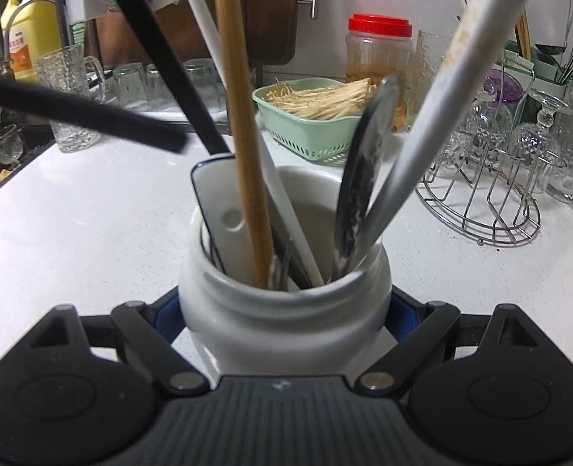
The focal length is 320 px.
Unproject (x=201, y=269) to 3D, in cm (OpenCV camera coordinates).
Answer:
(-2.4, 1.1, 8.9)

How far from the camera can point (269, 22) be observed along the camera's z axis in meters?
0.390

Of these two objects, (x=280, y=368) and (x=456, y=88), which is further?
(x=280, y=368)

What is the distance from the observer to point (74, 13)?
32.8cm

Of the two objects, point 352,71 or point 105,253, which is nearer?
point 105,253

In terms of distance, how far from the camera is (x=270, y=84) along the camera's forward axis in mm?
526

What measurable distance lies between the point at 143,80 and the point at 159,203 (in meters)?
0.286

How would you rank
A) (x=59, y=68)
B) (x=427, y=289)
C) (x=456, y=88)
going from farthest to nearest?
1. (x=59, y=68)
2. (x=427, y=289)
3. (x=456, y=88)

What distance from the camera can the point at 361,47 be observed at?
1.228 feet

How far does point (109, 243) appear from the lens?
0.269 meters

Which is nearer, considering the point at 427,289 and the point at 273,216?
the point at 273,216

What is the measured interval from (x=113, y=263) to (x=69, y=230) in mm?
85

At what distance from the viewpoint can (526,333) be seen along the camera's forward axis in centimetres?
6.5

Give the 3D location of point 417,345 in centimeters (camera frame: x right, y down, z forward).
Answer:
(3.0, 2.7, 6.8)

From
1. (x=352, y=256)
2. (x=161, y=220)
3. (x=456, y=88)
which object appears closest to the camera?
(x=456, y=88)

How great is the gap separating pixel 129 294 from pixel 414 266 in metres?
0.231

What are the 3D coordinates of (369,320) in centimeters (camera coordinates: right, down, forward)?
(2.5, 2.7, 9.5)

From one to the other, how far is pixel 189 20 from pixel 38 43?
52.8 cm

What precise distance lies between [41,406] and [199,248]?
0.206 ft

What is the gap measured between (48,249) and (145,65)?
36.0 cm

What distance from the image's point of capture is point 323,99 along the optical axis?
351 mm

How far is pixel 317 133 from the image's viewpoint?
1.077 ft

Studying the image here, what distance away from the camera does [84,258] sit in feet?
0.832
